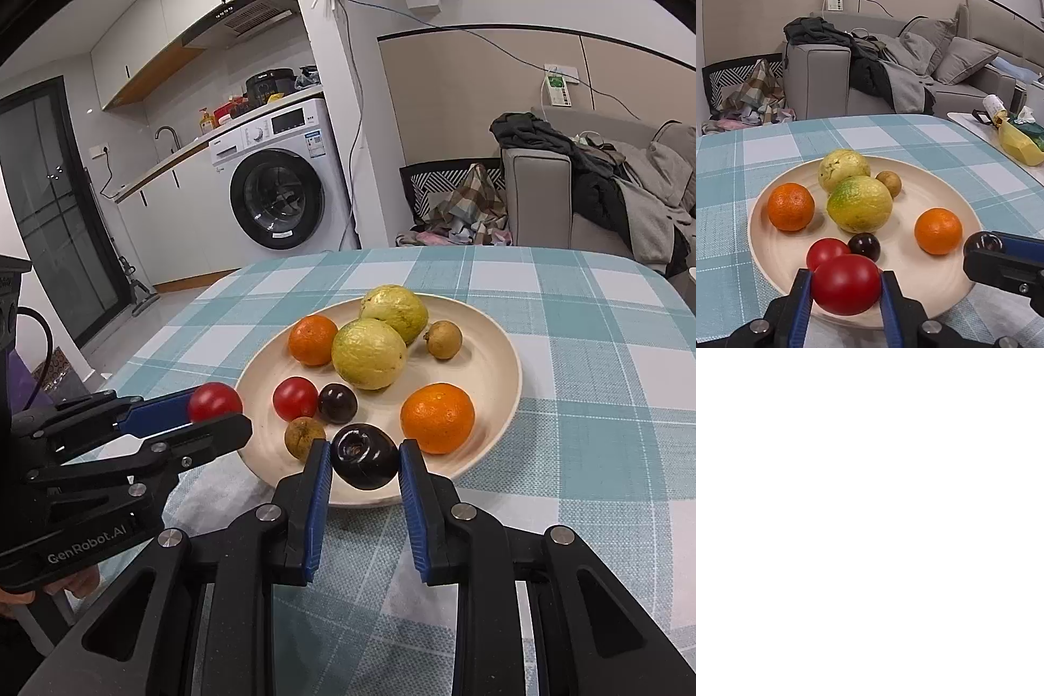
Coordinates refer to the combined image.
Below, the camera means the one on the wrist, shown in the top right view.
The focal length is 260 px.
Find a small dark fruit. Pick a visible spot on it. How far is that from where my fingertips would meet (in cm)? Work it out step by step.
Where the fingertips would meet: at (845, 279), depth ≈ 13.1 cm
Small dark fruit: at (864, 246), depth ≈ 20.8 cm
Ahead = object depth - fingertip depth = 20.8 - 13.1 = 7.7 cm
Right of the fingertips ≈ 1.5 cm
Down from the fingertips ≈ -0.7 cm
Distance = √(ahead² + right² + down²) = √(7.7² + 1.5² + (-0.7)²) = 7.9 cm
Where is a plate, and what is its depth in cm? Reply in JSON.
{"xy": [941, 283], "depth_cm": 20.9}
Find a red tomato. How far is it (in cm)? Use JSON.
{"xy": [845, 289], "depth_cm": 10.9}
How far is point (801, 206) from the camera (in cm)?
23.2
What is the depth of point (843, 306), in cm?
11.0
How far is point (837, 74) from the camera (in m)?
1.063
